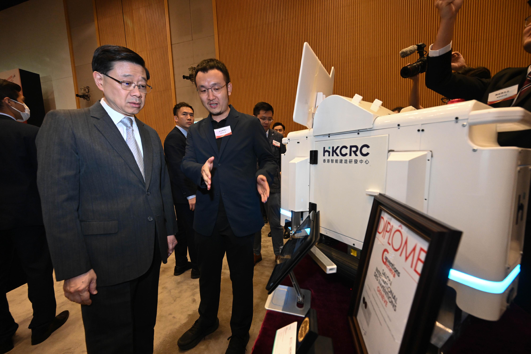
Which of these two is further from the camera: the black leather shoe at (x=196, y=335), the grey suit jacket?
the black leather shoe
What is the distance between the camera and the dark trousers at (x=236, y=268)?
1306mm
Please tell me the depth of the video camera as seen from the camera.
1084mm
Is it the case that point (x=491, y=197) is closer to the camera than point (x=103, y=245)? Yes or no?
yes
